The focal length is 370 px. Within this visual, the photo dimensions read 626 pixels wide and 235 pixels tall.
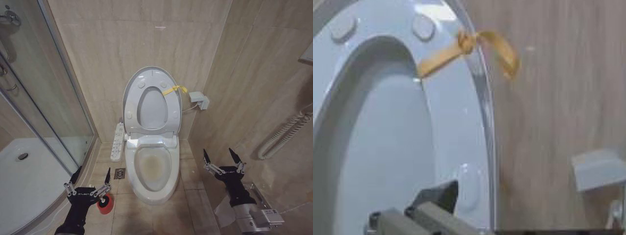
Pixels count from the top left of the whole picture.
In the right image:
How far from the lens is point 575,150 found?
33.34 inches

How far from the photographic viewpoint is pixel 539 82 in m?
0.854

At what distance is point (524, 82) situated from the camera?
85.9 centimetres

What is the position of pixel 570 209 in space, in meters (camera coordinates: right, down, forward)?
(0.239, 0.162, 0.854)

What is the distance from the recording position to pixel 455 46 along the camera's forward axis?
0.583 metres

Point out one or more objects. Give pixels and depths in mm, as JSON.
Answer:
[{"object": "raised lid", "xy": [368, 175], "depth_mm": 636}]

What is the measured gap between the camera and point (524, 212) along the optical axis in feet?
2.864

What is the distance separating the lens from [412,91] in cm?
63.2

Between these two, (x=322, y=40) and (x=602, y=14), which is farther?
(x=602, y=14)

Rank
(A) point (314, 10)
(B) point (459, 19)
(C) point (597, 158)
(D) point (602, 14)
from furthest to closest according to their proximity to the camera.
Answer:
(D) point (602, 14) > (C) point (597, 158) > (A) point (314, 10) > (B) point (459, 19)

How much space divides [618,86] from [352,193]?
58.1 centimetres

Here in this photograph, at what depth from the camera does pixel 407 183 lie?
0.621 meters

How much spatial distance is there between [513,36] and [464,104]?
339 millimetres

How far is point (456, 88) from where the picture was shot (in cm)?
57.0

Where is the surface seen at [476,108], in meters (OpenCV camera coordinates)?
(0.013, -0.011, 0.556)

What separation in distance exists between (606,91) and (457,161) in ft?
1.468

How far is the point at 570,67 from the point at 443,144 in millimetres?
411

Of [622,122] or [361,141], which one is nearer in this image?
[361,141]
